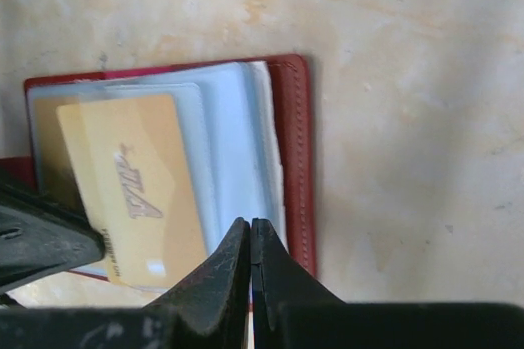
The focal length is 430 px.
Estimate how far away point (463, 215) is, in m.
0.14
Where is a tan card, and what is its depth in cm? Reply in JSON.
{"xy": [122, 135], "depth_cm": 17.3}
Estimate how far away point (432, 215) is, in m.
0.15
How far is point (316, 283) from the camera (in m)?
0.09
